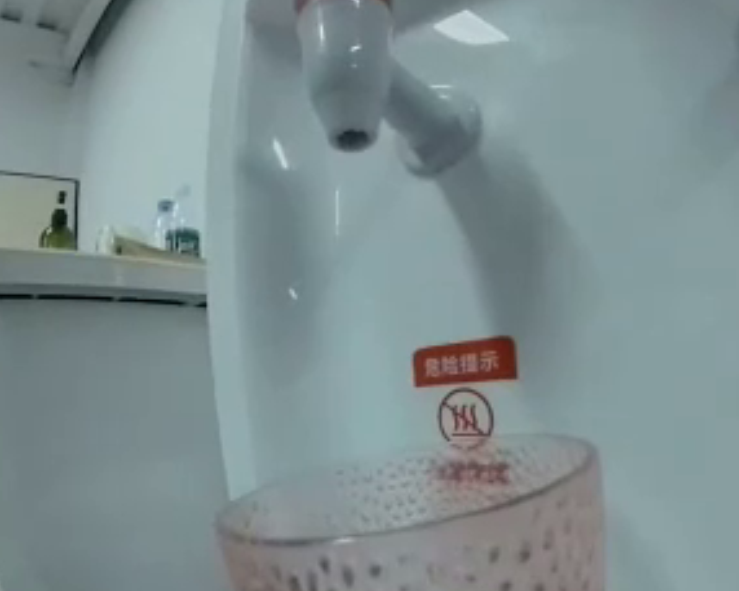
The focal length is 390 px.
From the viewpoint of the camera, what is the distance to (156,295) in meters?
0.56

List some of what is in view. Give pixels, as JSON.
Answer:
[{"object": "red-capped tap", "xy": [347, 50]}]

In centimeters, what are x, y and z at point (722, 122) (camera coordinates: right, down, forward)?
(8.1, -4.8, 7.3)

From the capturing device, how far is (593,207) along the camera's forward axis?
9.1 cm

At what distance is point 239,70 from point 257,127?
0.03 meters

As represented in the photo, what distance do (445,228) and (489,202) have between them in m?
0.01

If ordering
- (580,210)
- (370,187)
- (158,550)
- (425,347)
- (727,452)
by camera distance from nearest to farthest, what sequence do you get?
(727,452) < (580,210) < (425,347) < (370,187) < (158,550)

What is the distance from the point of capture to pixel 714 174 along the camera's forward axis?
0.242 feet

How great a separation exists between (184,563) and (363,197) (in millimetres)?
622

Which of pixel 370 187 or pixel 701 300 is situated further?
pixel 370 187

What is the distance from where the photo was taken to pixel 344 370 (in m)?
0.13

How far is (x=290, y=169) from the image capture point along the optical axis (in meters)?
0.16

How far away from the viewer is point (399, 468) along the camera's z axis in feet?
0.32

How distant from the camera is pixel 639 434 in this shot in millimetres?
75

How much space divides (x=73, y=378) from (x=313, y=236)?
498 mm

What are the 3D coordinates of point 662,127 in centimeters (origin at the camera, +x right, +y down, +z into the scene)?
(6.9, -4.6, 8.3)

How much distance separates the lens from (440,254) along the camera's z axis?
0.385 ft

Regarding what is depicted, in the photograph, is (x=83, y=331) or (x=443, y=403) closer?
(x=443, y=403)
